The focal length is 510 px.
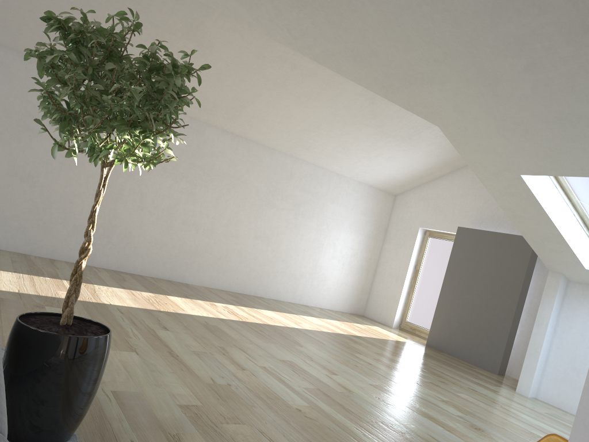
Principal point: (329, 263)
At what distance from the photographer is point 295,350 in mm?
5875

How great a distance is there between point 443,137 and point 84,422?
25.0ft

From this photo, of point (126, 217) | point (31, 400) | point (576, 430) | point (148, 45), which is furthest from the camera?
point (126, 217)

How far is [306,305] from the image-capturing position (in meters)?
10.5

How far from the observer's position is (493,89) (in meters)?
4.39

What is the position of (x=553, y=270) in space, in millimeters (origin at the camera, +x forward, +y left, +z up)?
(6868, -3011, -92)

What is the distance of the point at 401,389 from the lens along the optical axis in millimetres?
5363

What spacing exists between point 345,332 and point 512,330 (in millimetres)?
2642

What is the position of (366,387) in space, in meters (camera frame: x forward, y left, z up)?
(5.05, -0.36, -1.23)

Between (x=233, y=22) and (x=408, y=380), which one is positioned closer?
(x=408, y=380)

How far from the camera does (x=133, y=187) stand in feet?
27.1

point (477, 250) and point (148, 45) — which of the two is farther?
point (477, 250)

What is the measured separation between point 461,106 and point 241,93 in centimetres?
413

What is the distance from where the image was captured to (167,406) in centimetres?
322

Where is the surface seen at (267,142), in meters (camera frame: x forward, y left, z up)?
(9.28, 1.14, 2.20)

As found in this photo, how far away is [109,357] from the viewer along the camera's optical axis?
388 centimetres

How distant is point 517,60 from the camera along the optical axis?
395cm

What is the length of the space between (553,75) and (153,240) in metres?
6.69

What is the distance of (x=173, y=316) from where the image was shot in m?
5.95

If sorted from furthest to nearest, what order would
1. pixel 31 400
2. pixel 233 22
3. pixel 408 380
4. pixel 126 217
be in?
1. pixel 126 217
2. pixel 233 22
3. pixel 408 380
4. pixel 31 400

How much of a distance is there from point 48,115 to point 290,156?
7.51 meters

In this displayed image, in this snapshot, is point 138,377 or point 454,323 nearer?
point 138,377

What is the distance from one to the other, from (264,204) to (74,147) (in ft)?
23.7
